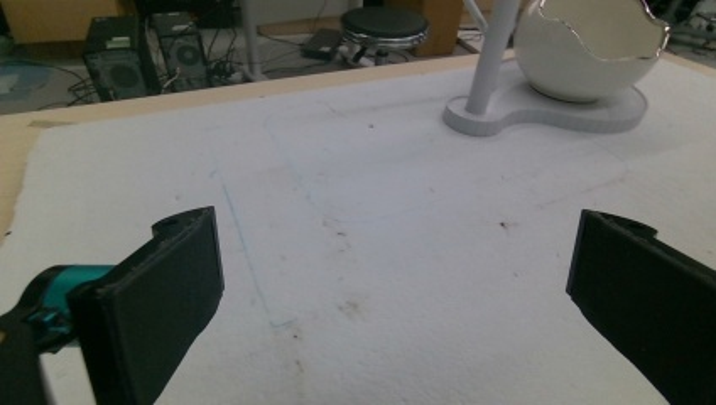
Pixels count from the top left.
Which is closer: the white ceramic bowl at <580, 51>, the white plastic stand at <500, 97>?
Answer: the white ceramic bowl
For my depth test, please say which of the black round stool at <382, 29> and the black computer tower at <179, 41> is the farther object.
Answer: the black computer tower
